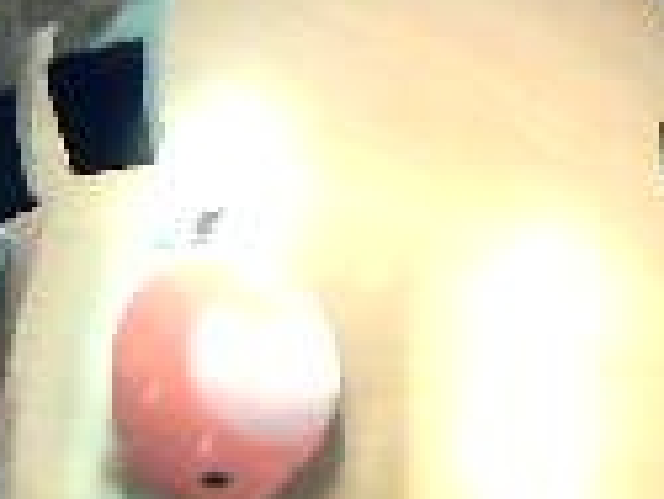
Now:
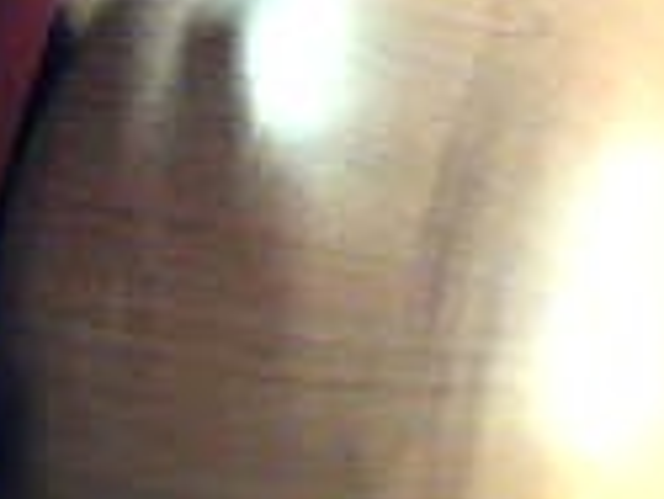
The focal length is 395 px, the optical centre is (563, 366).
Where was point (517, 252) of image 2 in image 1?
[428, 373]
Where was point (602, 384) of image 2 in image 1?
[471, 420]
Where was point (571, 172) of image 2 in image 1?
[445, 339]
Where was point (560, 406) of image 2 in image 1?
[453, 430]
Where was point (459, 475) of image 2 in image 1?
[416, 458]
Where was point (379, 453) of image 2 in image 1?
[387, 449]
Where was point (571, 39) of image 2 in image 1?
[438, 282]
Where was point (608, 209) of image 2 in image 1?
[462, 350]
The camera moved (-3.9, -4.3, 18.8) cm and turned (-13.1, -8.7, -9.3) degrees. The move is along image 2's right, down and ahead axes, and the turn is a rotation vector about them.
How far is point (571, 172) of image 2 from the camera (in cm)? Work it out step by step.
Same point in image 1: (445, 339)
Lens distortion: too large to triangulate
Depth by eye: about 11.1 cm
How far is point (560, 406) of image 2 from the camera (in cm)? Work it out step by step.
Same point in image 1: (453, 430)
Lens distortion: small
Without the rotation = (453, 430) rotated by (13.1, 8.7, 9.3) degrees = (515, 326)
Parallax in y = 326 - 406 = -80 px
Pixels from centre = 326 - 366 = -40 px
Depth = (focal length * move down - pixels from centre * move ahead) / parallax = (395 * (-4.3) - (-40) * 18.8) / (-80) = (-1698.5 - (-752)) / (-80) = -946.5 / (-80) = 11.8 cm
